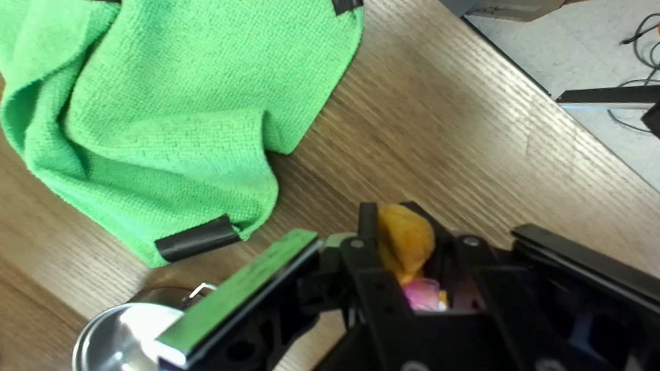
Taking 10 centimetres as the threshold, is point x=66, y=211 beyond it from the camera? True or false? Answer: true
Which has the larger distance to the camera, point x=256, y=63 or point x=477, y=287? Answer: point x=256, y=63
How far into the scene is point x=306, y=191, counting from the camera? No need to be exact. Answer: around 22 centimetres
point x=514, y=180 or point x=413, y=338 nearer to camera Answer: point x=413, y=338
